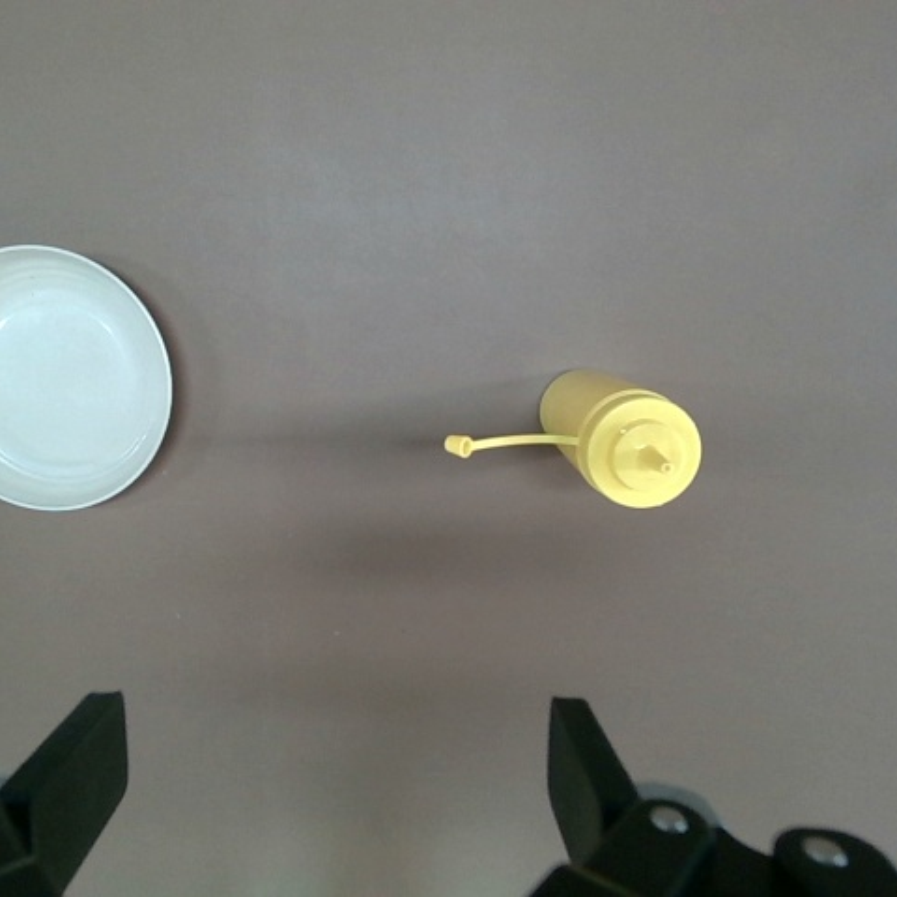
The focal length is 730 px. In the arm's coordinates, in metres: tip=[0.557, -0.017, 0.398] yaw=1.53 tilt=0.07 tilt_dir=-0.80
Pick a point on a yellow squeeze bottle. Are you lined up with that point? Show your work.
Yellow squeeze bottle: at (630, 440)
Going straight down, the gripper lands at: (398, 441)
Error right in the image ≈ 0.128 m
Error up in the image ≈ 0.026 m
Image right, in the arm's axes = (cos(yaw), sin(yaw)) = (cos(1.53), sin(1.53)) = (0.041, 0.999)
Image up, in the arm's axes = (-sin(yaw), cos(yaw)) = (-0.999, 0.041)
Move = error right × image right + error up × image up = 0.128 × (0.041, 0.999) + 0.026 × (-0.999, 0.041) = (-0.021, 0.129) m
Goal = tip + move = (0.557, -0.017) + (-0.021, 0.129) = (0.536, 0.112) m
Length of the move = √((-0.021)² + 0.129²) = 0.131 m
Lined up (within 0.02 m)? 0.131 ≥ 0.02, so no
